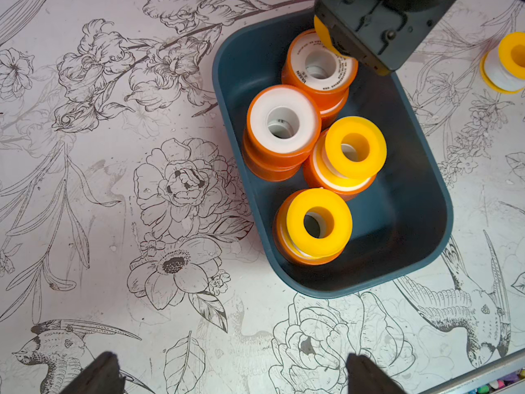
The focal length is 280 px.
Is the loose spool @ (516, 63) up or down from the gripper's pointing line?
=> up
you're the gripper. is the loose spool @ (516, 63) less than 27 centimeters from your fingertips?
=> no
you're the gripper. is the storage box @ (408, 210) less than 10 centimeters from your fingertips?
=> no
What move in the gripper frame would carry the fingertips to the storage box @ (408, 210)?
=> right by 17.1 centimeters, down by 3.3 centimeters, forward by 18.3 centimeters
